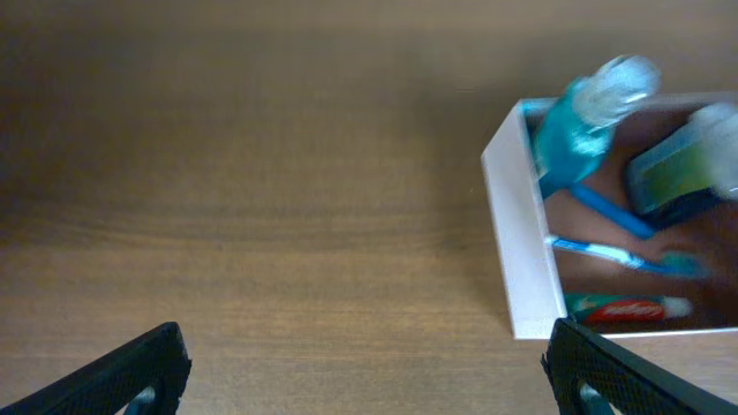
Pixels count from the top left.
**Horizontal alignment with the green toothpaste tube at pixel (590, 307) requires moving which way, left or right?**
right

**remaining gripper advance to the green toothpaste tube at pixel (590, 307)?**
approximately 19.0 cm

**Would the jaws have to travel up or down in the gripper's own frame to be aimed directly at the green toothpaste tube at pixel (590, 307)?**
down

